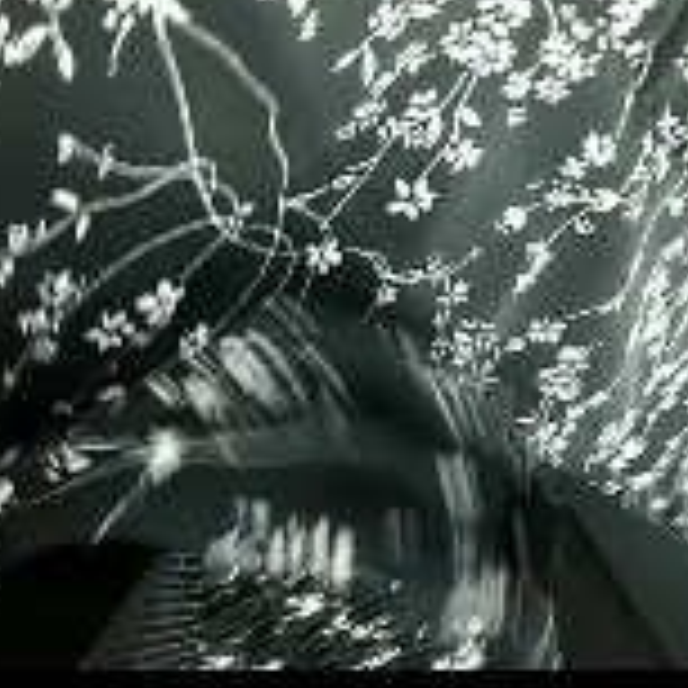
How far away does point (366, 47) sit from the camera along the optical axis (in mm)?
181

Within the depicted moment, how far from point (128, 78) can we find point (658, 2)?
110 mm

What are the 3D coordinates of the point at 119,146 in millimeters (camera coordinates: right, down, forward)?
(-34, -30, 166)

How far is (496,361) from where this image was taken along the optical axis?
0.254 m

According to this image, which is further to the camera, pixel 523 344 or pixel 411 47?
pixel 523 344

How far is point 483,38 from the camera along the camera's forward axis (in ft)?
0.632

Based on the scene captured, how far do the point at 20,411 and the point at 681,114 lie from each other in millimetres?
154

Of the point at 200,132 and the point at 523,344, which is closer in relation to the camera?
the point at 200,132

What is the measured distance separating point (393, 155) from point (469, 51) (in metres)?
0.023

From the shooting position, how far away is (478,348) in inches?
9.76

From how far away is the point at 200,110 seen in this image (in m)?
0.170

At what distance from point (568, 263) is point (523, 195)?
0.092 ft

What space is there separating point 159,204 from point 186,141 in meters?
0.011

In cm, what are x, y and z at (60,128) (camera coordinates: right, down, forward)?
(-4.2, -3.2, 15.8)

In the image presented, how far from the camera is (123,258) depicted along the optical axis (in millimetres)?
177

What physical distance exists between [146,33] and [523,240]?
0.339 ft

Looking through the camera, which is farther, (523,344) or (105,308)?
(523,344)

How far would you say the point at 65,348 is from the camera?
179mm

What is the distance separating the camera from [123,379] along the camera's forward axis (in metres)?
0.188

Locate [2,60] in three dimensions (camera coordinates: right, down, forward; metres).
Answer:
(-0.047, -0.039, 0.148)

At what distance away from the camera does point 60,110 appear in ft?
0.515
